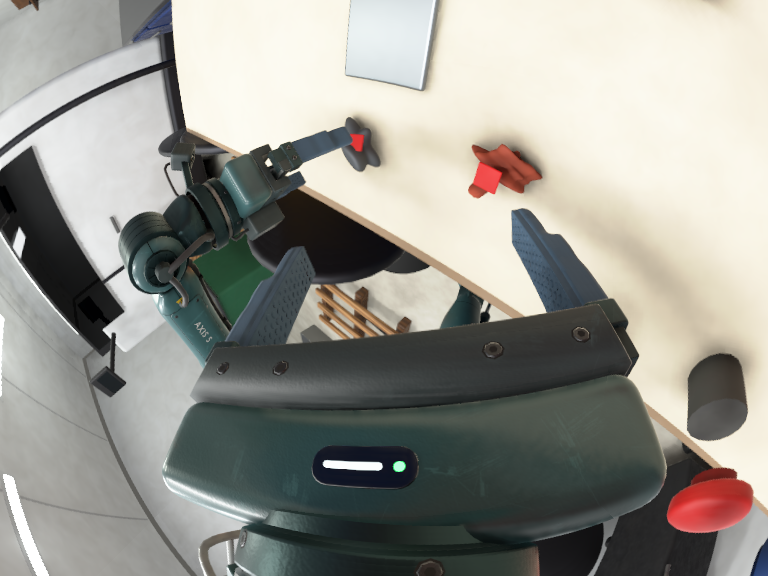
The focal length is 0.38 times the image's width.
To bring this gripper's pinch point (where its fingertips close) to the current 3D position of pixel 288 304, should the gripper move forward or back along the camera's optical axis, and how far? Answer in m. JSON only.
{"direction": "back", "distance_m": 0.019}

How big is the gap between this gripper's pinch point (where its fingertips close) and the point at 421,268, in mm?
1231

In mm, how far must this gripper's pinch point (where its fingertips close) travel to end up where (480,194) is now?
175

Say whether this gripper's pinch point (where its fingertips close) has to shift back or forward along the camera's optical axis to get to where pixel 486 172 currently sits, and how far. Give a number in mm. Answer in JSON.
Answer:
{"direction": "forward", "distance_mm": 107}

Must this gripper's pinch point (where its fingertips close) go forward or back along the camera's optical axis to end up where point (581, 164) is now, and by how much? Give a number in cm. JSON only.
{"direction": "forward", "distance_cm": 7.5}

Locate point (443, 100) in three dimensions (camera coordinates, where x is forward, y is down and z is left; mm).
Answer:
(282, -214, -68)

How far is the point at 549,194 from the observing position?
26.8cm

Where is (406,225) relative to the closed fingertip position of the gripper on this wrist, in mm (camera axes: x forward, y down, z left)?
(286, -71, -22)

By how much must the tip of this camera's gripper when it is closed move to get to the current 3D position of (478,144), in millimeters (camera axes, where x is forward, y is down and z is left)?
(139, -138, -95)

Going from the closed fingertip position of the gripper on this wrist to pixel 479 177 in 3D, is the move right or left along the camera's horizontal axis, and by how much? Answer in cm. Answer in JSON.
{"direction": "right", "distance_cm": 8.3}

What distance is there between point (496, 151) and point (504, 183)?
3.4 cm

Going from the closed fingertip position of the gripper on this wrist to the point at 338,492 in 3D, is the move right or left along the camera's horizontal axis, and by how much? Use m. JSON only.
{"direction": "left", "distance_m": 0.019}

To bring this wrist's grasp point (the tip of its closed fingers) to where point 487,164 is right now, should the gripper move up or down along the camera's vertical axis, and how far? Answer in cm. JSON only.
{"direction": "up", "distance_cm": 10.1}

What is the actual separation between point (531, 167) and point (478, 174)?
2.24 inches

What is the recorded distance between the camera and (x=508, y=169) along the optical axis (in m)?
0.259

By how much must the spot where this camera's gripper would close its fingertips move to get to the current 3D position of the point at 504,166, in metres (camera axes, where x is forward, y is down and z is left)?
(0.110, -0.099, -0.110)

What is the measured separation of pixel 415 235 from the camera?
436mm

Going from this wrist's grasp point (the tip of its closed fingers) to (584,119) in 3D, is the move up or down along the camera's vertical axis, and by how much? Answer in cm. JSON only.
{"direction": "up", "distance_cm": 13.5}

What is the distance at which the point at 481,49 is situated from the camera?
0.217 m

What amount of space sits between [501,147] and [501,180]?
35 millimetres
